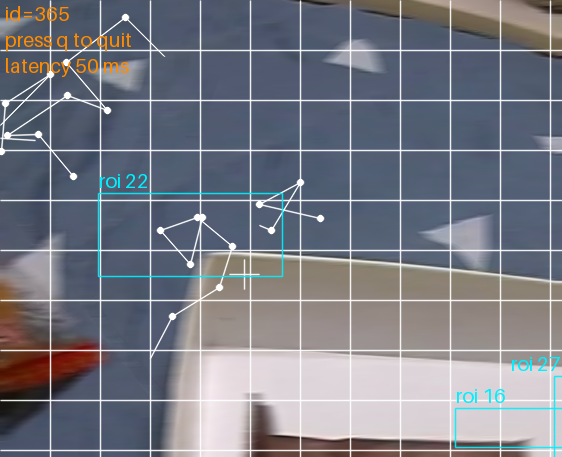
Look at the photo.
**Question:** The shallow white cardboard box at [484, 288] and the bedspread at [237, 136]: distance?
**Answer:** approximately 16.7 centimeters

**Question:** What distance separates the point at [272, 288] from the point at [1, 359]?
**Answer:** approximately 10.4 centimeters

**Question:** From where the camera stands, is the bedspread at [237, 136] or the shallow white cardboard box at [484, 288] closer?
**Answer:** the shallow white cardboard box

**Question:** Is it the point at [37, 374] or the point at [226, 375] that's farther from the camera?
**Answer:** the point at [226, 375]

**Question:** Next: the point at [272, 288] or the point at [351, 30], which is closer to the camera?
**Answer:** the point at [272, 288]

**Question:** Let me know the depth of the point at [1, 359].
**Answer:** approximately 19.7 centimeters

